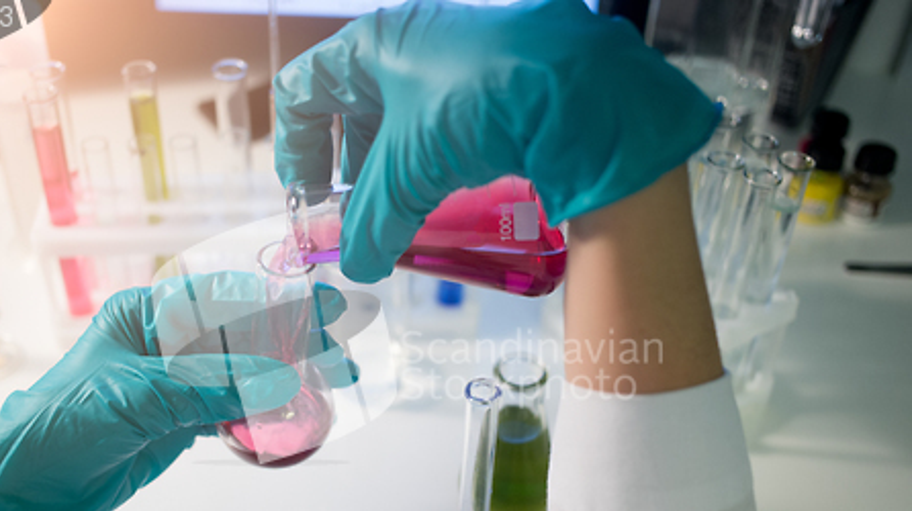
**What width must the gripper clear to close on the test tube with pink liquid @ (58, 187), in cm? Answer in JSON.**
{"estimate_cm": 1.6}

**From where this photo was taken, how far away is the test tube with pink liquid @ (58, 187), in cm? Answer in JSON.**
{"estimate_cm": 65.7}

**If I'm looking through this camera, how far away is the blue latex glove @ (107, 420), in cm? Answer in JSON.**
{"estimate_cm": 51.9}

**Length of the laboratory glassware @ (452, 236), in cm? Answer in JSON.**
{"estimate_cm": 13.5}

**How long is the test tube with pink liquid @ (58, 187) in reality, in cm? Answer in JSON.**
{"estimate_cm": 14.4}

